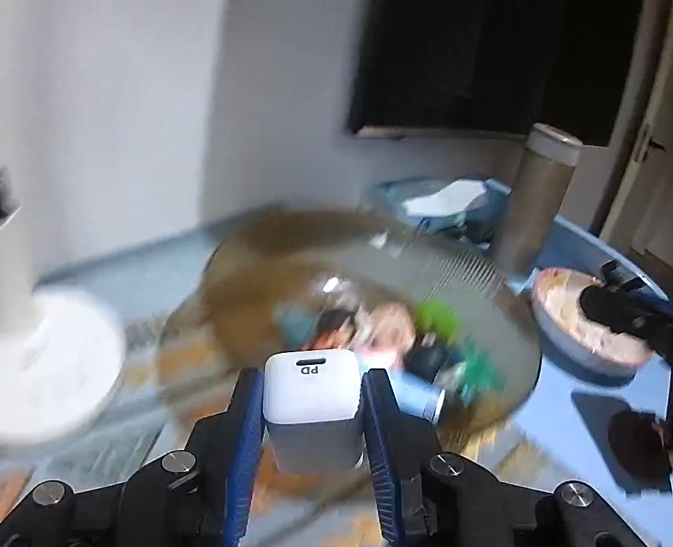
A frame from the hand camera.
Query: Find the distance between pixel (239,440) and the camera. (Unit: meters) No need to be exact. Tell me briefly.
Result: The distance from the camera to pixel (239,440) is 0.09m.
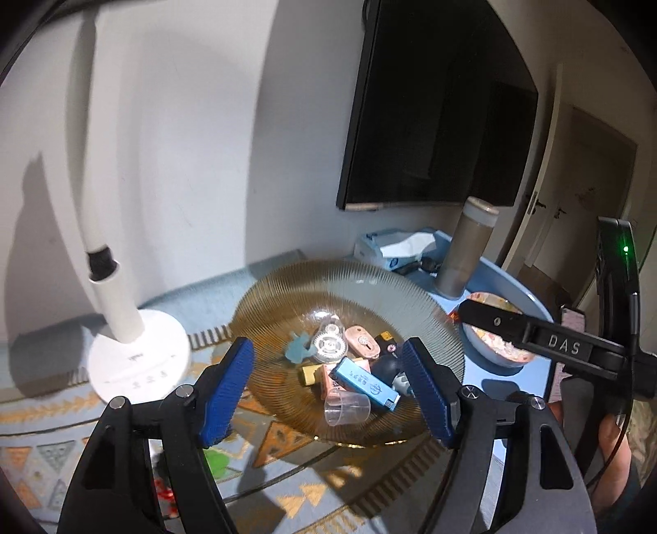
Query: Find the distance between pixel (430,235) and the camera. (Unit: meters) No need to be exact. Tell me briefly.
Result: The distance from the camera to pixel (430,235) is 0.49m.
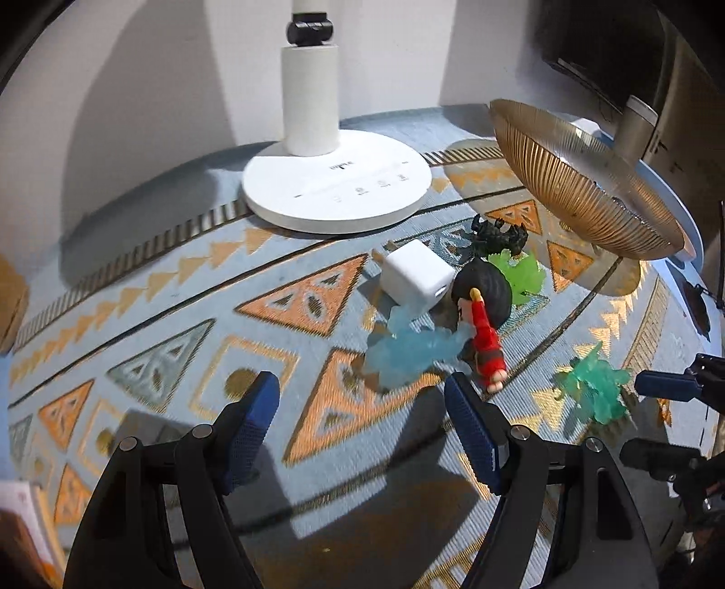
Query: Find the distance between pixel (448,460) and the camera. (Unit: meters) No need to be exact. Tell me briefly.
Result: The distance from the camera to pixel (448,460) is 0.11m.
